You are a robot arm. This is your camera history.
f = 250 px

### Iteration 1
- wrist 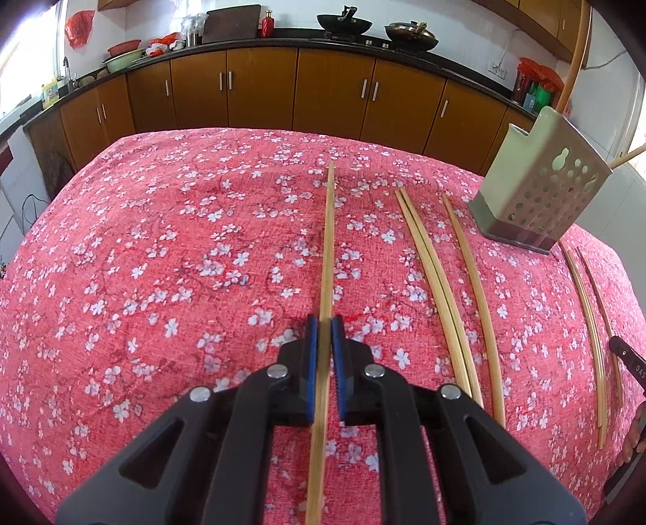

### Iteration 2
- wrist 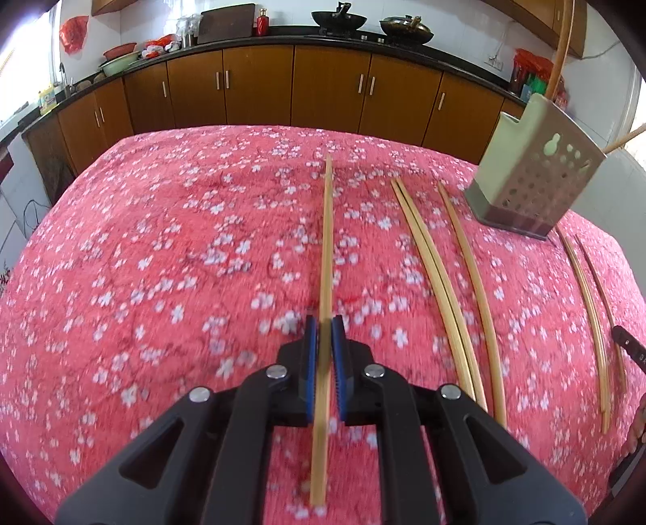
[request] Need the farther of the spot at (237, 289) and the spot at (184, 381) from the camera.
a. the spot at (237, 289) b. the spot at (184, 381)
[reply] a.
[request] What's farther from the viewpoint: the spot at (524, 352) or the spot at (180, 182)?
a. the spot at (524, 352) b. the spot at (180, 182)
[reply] b.
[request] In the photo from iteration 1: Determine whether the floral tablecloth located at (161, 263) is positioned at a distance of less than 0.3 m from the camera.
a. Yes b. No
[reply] a.
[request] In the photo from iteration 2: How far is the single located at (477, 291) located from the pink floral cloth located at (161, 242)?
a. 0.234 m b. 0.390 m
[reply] a.
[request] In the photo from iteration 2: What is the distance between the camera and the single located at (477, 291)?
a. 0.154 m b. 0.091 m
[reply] a.
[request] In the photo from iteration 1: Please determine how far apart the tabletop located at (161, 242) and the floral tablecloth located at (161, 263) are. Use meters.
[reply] 0.021 m
